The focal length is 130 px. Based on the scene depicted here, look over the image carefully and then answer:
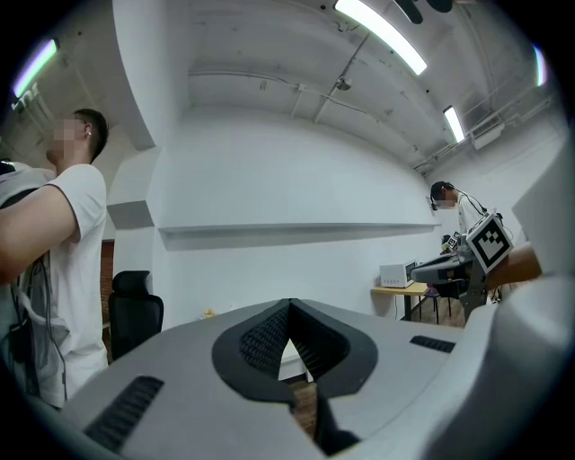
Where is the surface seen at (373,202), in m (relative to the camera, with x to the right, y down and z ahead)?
(1.085, -0.351, 1.555)

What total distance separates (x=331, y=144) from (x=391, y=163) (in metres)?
1.514

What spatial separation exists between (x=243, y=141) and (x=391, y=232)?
230.2 centimetres

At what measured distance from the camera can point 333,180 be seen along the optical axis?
1.415 meters

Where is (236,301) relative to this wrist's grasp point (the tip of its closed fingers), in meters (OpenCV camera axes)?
(-0.417, 0.514, 0.856)

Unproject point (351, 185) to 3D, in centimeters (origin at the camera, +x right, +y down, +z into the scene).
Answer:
(75.6, -53.2, 149.4)

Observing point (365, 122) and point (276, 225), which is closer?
point (276, 225)

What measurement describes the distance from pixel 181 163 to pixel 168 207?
42.0 centimetres

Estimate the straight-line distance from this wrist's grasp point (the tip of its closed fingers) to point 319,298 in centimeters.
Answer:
125.5

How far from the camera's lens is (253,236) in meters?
1.147

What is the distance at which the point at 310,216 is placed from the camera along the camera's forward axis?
3.874ft

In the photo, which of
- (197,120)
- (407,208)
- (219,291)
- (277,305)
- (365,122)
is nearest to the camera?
(277,305)

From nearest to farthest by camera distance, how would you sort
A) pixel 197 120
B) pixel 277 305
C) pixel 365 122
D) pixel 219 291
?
pixel 277 305
pixel 219 291
pixel 197 120
pixel 365 122

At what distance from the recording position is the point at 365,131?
1.811 m

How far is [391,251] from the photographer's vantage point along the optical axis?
5.498 ft

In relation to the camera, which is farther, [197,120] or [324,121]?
[324,121]

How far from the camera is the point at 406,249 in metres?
1.834

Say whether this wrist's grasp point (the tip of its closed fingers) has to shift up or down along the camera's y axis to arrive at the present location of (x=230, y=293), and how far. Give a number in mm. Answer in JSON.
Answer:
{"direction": "down", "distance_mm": 449}

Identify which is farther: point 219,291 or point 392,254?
point 392,254

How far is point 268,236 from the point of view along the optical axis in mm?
1186

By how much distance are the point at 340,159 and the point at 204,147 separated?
157.3 centimetres

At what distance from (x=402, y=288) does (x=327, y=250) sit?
2.975ft

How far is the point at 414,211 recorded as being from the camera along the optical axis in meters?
1.967

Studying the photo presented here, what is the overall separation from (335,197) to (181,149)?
1.592 meters

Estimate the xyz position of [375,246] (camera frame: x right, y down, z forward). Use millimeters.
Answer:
(1122, 216, 1579)

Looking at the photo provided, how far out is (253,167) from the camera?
3.755 feet

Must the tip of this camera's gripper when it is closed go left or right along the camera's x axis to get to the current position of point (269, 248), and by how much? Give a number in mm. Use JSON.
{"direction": "left", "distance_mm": 168}
